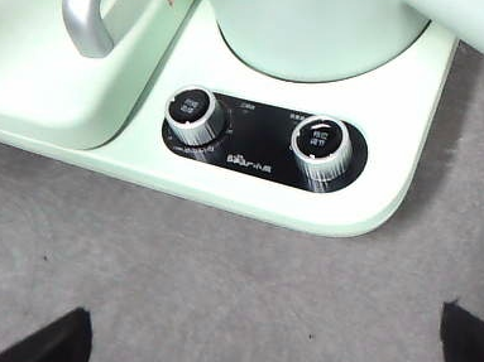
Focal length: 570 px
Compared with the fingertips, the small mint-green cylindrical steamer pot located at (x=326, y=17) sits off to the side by 3 cm to the right.
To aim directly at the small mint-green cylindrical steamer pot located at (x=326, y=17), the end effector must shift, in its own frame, up.
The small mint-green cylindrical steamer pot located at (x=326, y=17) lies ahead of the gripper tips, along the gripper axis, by 22 cm.
